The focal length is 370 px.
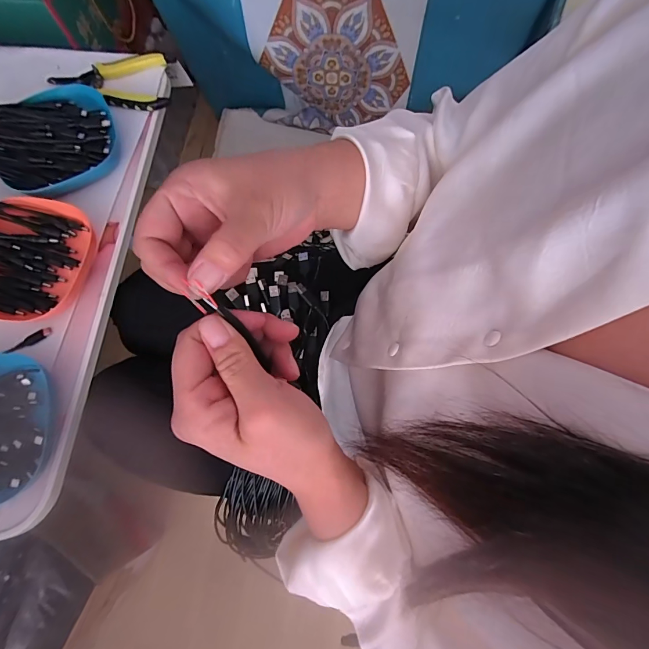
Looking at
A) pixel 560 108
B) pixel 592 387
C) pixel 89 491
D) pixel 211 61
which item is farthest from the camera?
pixel 211 61

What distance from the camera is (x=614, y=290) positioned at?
16.6 centimetres

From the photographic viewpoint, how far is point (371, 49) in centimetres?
69.6

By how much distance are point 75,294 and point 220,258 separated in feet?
1.007

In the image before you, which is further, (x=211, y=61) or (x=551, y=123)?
(x=211, y=61)

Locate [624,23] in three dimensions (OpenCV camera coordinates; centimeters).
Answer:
(14.3, -14.4, 17.5)

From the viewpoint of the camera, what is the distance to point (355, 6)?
0.637 meters

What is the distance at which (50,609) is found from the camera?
0.549 metres

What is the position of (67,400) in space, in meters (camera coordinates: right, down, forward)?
(-0.262, 0.077, 0.373)

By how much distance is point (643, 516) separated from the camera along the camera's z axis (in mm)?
154

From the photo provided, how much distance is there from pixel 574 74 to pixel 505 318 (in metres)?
0.133

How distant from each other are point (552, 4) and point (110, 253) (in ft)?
2.544

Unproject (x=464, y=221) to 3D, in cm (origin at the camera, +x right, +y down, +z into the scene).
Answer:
(9.5, -7.0, 25.0)

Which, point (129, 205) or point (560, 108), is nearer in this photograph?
point (560, 108)

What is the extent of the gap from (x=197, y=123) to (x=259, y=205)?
3.612 feet

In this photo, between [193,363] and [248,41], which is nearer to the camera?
[193,363]

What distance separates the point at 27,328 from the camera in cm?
38.4

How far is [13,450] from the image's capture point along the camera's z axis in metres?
0.350

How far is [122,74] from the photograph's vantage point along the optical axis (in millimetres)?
486

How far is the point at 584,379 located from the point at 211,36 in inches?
35.43

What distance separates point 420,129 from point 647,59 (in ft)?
0.524

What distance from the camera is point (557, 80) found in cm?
20.2

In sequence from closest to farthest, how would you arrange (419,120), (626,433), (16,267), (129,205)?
(626,433)
(419,120)
(16,267)
(129,205)
